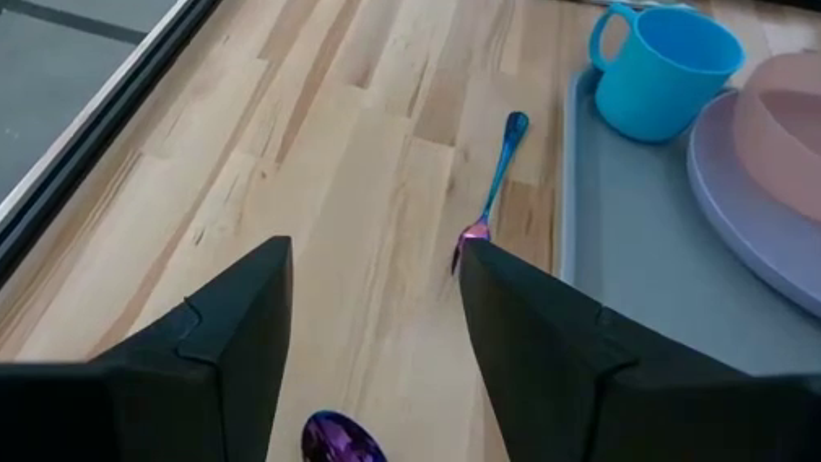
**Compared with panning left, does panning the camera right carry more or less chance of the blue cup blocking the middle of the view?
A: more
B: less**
A

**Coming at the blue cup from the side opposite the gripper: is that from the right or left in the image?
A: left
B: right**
B

